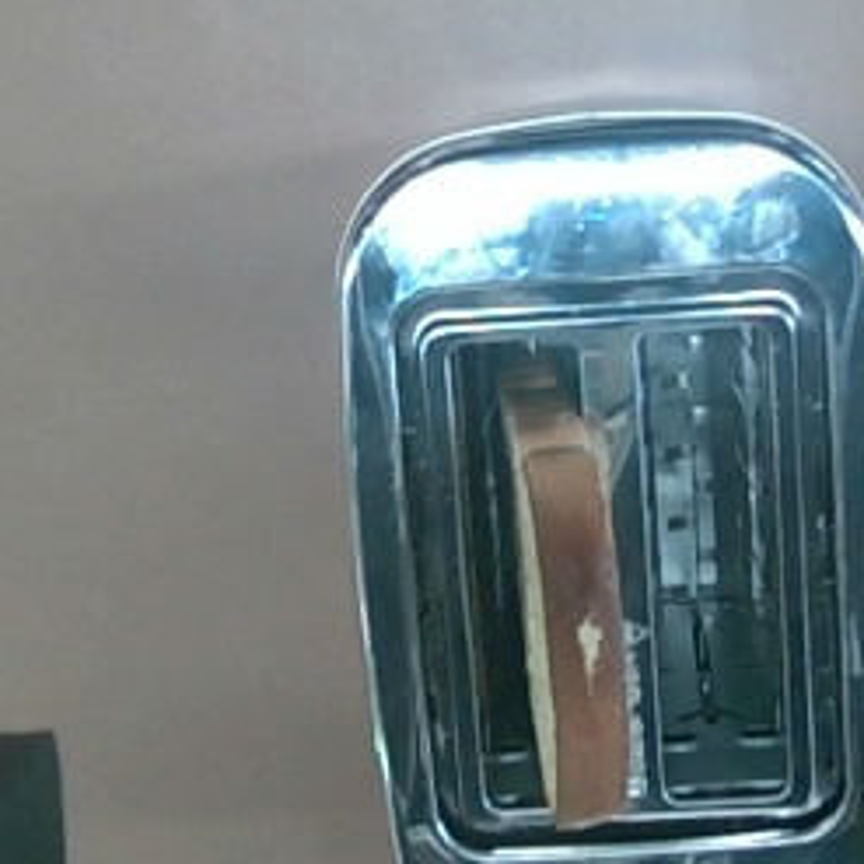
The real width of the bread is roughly 23 millimetres.
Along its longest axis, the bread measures 124 millimetres.
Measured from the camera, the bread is 345 millimetres away.
